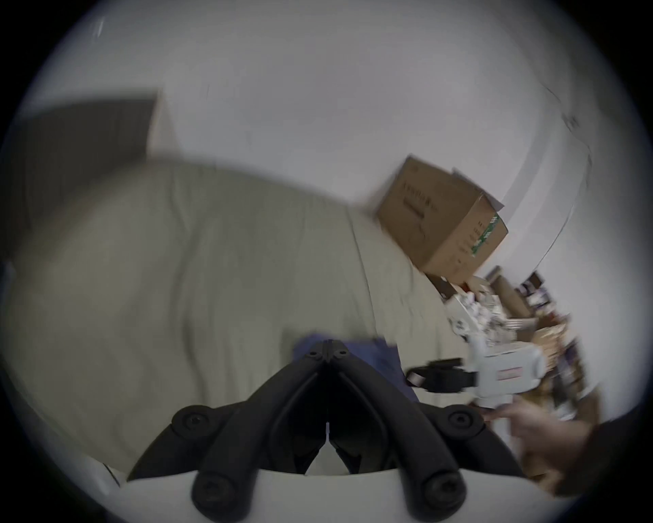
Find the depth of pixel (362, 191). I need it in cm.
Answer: 118.2
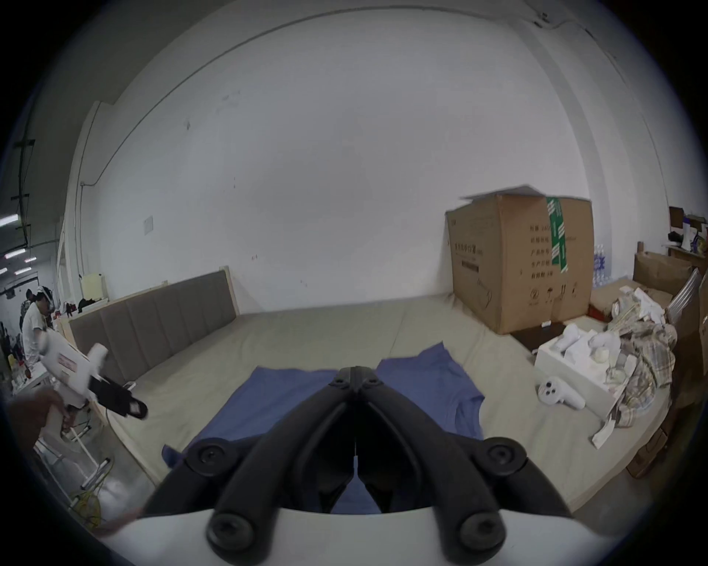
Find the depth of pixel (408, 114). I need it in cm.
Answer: 98.9
